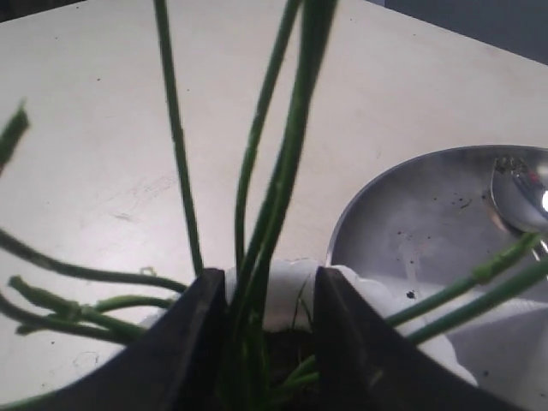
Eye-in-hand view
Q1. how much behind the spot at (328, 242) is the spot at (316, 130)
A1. 8.4 cm

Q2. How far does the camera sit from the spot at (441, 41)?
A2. 45.0 cm

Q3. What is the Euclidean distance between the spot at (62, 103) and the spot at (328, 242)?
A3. 30.1 cm

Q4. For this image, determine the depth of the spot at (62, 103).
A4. 41.1 cm

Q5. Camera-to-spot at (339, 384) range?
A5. 9.1 cm

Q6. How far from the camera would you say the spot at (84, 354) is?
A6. 22.7 cm

